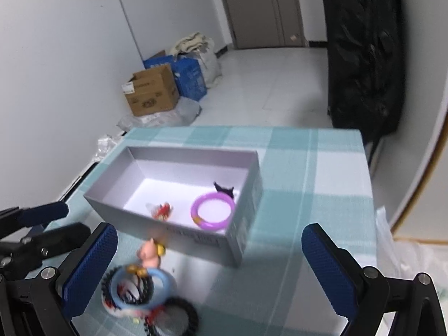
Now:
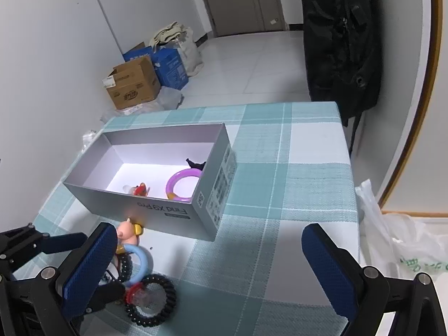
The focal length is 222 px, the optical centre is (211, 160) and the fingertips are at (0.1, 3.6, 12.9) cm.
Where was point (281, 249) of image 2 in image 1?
[304, 279]
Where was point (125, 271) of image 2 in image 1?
[146, 292]
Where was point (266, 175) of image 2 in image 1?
[293, 204]
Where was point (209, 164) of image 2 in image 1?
[241, 193]
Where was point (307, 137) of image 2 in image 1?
[334, 167]
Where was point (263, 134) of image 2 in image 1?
[290, 161]
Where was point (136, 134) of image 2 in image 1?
[162, 152]
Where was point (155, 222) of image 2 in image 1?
[179, 244]
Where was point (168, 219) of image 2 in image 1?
[194, 244]
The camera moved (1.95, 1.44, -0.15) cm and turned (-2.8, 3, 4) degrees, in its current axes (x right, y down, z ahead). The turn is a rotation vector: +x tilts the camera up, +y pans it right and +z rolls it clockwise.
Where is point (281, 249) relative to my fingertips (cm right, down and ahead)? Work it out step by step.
In image 1: (304, 279)
Lens distortion: too large to triangulate
Depth by eye ~ 16.9 cm
Right of the camera ~ 5.9 cm
Down from the camera ~ 7.5 cm
From the fingertips = (right, down, depth) - fingertips = (5.9, 7.5, 16.9) - (0.1, 3.6, 12.9) = (5.8, 3.9, 4.0) cm
If I closed now, would that point be between the fingertips? no
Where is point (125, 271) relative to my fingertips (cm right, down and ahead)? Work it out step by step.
In image 1: (146, 292)
Lens distortion: too large to triangulate
Depth by eye ~ 18.3 cm
Right of the camera ~ -8.3 cm
Down from the camera ~ 10.7 cm
From the fingertips = (right, down, depth) - fingertips = (-8.3, 10.7, 18.3) - (0.1, 3.6, 12.9) = (-8.4, 7.1, 5.4) cm
If I closed now, would that point be between the fingertips? no
